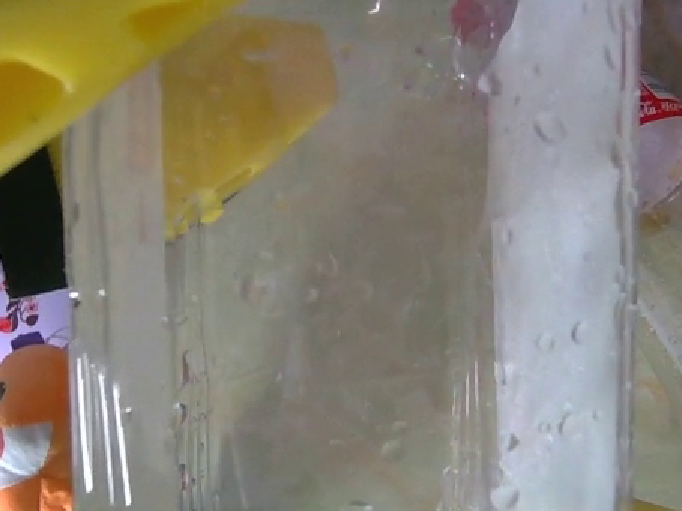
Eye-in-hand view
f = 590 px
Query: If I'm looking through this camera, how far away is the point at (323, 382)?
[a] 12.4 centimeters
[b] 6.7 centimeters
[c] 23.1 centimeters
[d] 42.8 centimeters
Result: b
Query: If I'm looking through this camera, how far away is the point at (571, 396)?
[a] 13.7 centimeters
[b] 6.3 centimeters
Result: b
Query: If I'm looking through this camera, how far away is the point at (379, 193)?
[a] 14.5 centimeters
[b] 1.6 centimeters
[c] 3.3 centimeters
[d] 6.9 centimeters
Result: d
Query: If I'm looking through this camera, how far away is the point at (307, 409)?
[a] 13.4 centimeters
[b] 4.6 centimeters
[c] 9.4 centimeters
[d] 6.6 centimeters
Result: d
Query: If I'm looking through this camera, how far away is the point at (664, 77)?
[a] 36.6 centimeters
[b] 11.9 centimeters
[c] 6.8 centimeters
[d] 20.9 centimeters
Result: d
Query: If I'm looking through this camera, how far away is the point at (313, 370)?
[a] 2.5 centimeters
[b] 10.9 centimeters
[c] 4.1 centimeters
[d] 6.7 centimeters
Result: d
